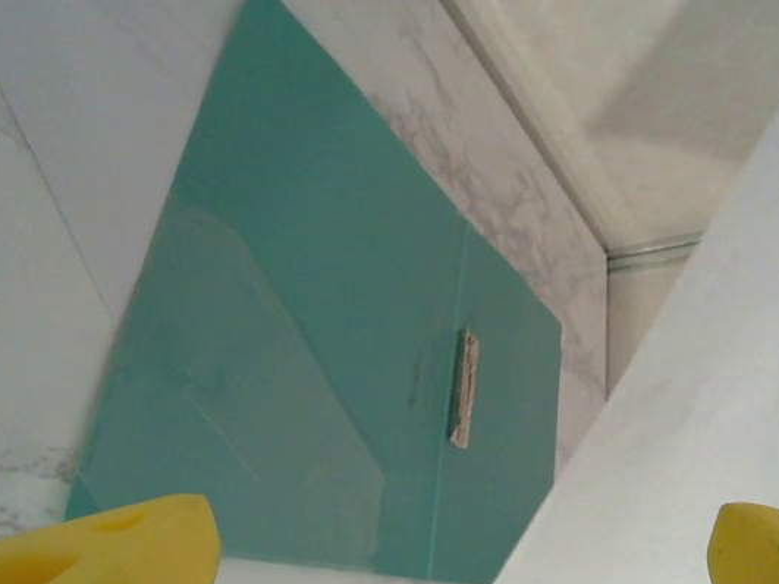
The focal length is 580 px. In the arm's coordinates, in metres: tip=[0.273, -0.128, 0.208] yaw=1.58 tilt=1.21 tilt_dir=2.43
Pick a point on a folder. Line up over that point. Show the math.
Folder: at (330, 354)
Going straight down, the gripper lands: left of the picture
Offset right in the picture ≈ 0.168 m
Offset up in the picture ≈ 0.092 m
Picture right, in the arm's axes = (cos(yaw), sin(yaw)) = (cos(1.58), sin(1.58)) = (-0.009, 1.000)
Picture up, in the arm's axes = (-sin(yaw), cos(yaw)) = (-1.000, -0.009)
Move = offset right * picture right + offset up * picture up = 0.168 * (-0.009, 1.000) + 0.092 * (-1.000, -0.009) = (-0.094, 0.167) m
Goal = tip + move = (0.273, -0.128) + (-0.094, 0.167) = (0.179, 0.039) m
Length of the move = sqrt((-0.094)^2 + 0.167^2) = 0.192 m
Already lined up (within 0.02 m)? 0.192 >= 0.02, so no
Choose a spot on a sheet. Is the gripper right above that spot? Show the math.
Sheet: at (769, 369)
Going straight down, the gripper lands: left of the picture
Offset right in the picture ≈ 0.161 m
Offset up in the picture ≈ 0.057 m
Picture right, in the arm's axes = (cos(yaw), sin(yaw)) = (cos(1.58), sin(1.58)) = (-0.009, 1.000)
Picture up, in the arm's axes = (-sin(yaw), cos(yaw)) = (-1.000, -0.009)
Move = offset right * picture right + offset up * picture up = 0.161 * (-0.009, 1.000) + 0.057 * (-1.000, -0.009) = (-0.058, 0.160) m
Goal = tip + move = (0.273, -0.128) + (-0.058, 0.160) = (0.215, 0.032) m
Length of the move = sqrt((-0.058)^2 + 0.160^2) = 0.170 m
Lined up (within 0.02 m)? 0.170 >= 0.02, so no
